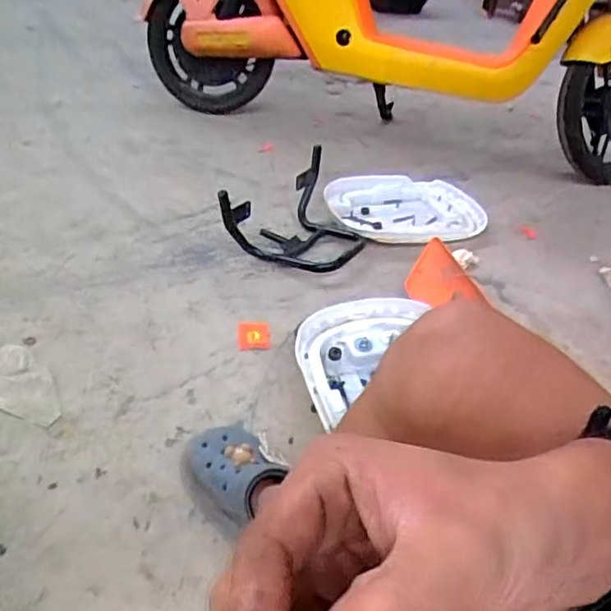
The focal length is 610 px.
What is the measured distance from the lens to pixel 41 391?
864 mm

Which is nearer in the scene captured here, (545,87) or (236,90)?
(236,90)

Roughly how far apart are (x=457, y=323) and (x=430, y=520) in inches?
7.98

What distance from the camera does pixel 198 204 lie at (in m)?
1.39

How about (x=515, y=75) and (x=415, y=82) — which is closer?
(x=515, y=75)

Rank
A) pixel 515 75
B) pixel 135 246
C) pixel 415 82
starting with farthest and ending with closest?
pixel 415 82 > pixel 515 75 > pixel 135 246

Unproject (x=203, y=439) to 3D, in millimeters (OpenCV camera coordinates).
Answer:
(-129, 169, 765)

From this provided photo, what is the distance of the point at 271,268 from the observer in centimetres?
116.6

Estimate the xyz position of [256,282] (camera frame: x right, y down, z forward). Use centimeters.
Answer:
(-9.1, -4.2, 113.0)

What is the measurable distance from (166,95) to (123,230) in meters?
0.75

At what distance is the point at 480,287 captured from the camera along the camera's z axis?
1170 millimetres

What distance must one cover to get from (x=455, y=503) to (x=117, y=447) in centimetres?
71.6

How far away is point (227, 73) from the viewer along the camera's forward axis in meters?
1.75

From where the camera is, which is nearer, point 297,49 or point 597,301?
point 597,301

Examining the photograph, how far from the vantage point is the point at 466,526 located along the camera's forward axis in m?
0.16

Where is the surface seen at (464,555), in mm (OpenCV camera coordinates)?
(40, 62, 151)

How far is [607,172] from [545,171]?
16.1cm

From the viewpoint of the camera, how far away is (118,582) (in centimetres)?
66.0

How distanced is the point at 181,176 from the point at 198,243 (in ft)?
0.99

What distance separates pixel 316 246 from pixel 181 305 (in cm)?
32.8

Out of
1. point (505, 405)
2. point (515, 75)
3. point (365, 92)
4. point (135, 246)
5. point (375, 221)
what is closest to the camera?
point (505, 405)

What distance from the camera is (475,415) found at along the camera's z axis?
326mm

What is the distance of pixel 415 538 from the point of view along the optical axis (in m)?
0.16
